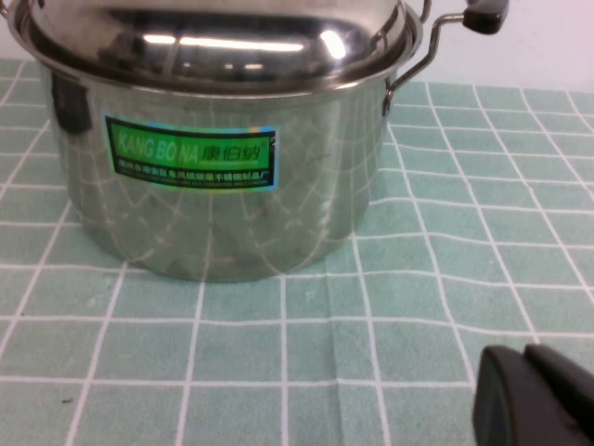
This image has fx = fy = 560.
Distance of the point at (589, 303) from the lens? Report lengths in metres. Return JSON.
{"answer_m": 0.35}
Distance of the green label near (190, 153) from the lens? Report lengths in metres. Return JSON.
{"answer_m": 0.27}
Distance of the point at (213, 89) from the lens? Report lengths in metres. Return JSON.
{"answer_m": 0.25}
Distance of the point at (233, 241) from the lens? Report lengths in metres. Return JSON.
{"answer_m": 0.32}
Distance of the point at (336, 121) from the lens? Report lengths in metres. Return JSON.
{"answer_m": 0.29}
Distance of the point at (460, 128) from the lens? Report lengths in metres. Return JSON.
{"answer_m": 0.51}
